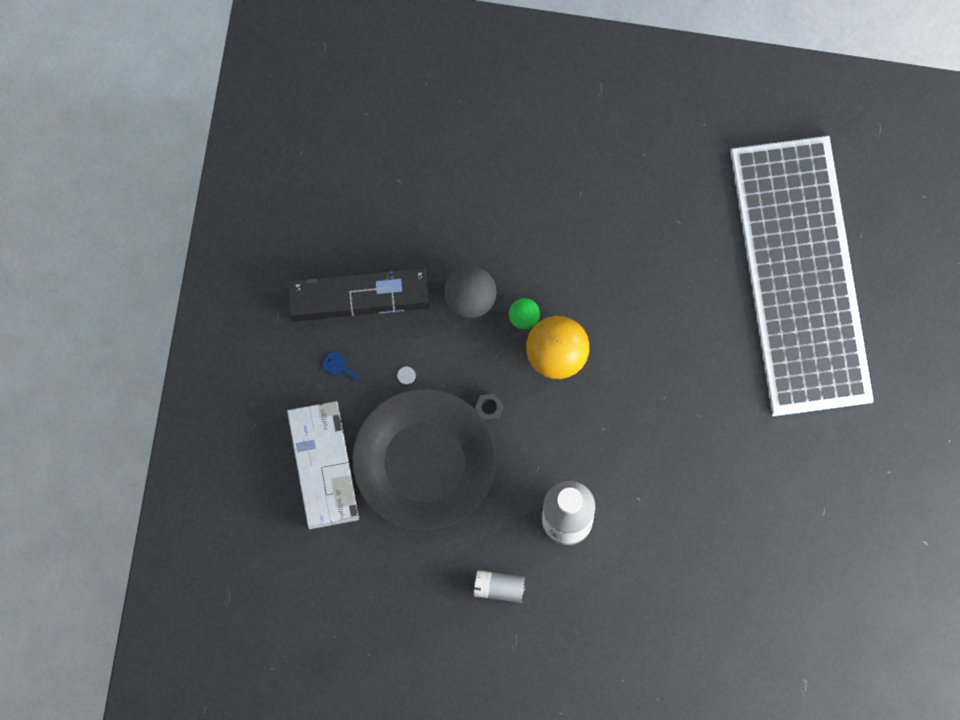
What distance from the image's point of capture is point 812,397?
3.97m

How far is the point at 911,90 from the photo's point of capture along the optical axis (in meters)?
4.08

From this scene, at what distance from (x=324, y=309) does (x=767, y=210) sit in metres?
0.59

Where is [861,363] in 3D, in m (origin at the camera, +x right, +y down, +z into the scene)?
(0.492, 0.005, 3.985)

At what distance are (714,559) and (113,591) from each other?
1.05m

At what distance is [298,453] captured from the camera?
3947 mm

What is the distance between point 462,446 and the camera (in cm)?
397.5

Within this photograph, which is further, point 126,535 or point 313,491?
point 126,535

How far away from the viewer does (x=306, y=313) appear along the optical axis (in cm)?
397.9

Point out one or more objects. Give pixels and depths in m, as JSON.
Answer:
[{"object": "nut", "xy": [486, 399], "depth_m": 3.977}, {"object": "plate", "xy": [424, 459], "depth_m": 3.972}]

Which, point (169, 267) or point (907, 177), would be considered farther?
point (169, 267)

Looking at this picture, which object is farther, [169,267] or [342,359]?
[169,267]

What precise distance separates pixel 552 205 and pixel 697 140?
0.21 m

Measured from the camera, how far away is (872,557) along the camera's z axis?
3946mm

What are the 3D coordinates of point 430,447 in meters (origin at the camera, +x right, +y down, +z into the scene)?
(-0.064, 0.113, 3.975)

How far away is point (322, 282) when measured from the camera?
156.96 inches

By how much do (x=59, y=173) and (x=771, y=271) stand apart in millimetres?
1245

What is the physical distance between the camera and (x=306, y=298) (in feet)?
13.07
